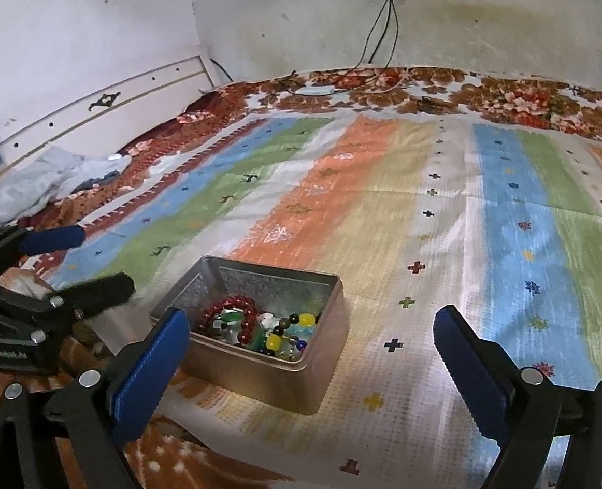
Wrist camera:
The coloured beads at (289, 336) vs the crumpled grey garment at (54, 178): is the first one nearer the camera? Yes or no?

yes

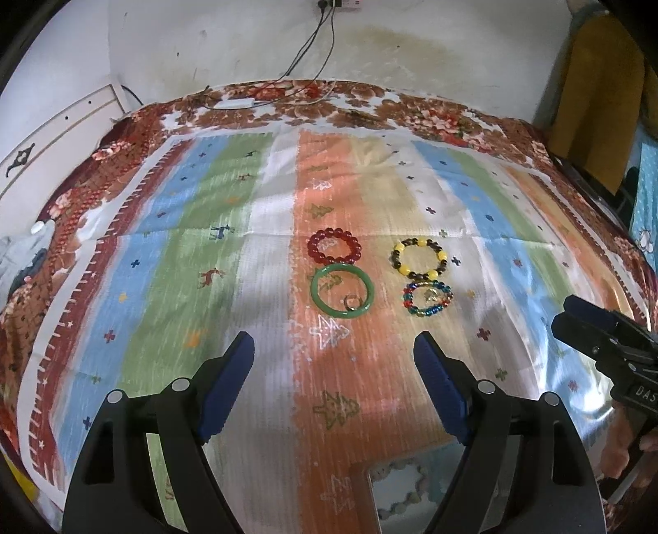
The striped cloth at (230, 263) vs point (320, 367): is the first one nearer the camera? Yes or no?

no

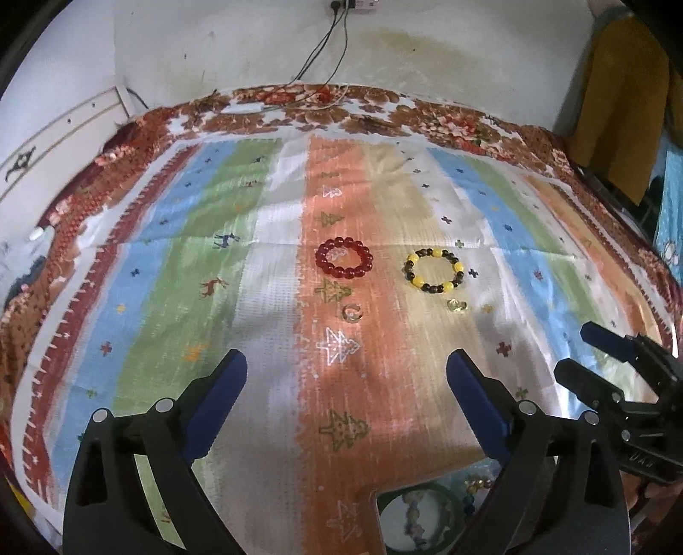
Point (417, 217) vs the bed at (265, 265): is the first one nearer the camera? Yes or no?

no

